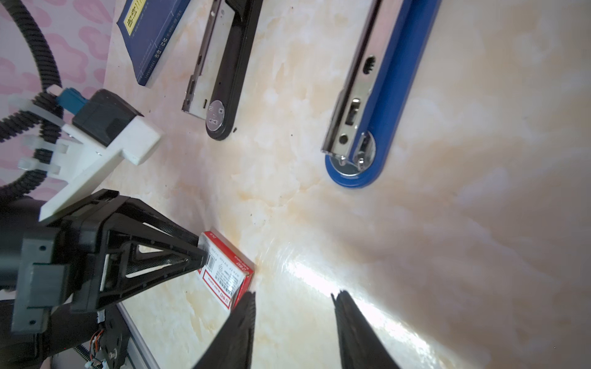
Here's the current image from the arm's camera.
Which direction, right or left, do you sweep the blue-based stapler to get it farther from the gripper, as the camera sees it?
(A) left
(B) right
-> (B)
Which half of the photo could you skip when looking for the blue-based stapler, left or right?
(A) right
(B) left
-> (B)
